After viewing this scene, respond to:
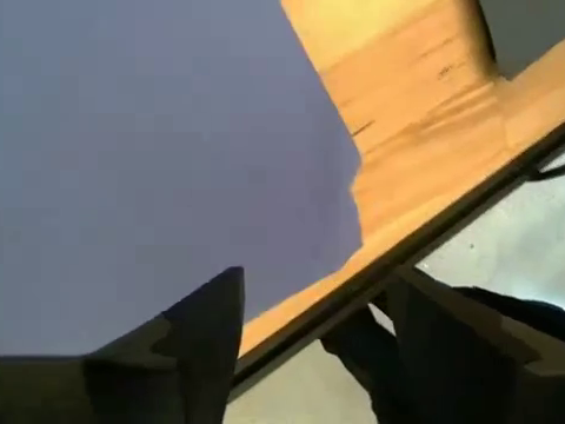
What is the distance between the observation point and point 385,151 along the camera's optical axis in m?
0.204

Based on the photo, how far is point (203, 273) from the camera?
7.15 inches

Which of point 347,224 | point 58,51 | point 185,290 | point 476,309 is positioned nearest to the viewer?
point 476,309

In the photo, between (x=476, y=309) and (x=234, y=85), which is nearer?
(x=476, y=309)

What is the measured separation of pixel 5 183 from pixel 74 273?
45 mm

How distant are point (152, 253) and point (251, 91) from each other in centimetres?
8.5

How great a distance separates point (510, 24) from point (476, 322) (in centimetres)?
19.4

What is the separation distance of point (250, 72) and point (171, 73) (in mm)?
34

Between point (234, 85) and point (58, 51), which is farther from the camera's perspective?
point (234, 85)

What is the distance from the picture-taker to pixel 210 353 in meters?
0.067

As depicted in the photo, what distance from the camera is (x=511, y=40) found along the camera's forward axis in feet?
0.656

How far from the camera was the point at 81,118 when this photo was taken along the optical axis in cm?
14.5

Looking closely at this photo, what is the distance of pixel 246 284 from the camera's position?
7.61 inches

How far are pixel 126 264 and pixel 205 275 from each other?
36 mm

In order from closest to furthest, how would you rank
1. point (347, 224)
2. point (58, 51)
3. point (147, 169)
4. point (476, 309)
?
point (476, 309) < point (58, 51) < point (147, 169) < point (347, 224)

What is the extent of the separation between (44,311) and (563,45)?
312 millimetres

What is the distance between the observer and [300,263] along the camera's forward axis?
19.7 cm

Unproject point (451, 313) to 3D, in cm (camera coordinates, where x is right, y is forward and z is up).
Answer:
(3.2, 7.4, -2.0)

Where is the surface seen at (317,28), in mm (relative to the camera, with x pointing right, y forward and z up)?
(16, 172, 82)

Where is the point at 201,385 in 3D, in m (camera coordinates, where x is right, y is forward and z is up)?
(-0.013, 0.063, -0.029)

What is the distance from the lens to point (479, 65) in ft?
0.692

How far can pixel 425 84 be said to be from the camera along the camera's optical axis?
202 mm
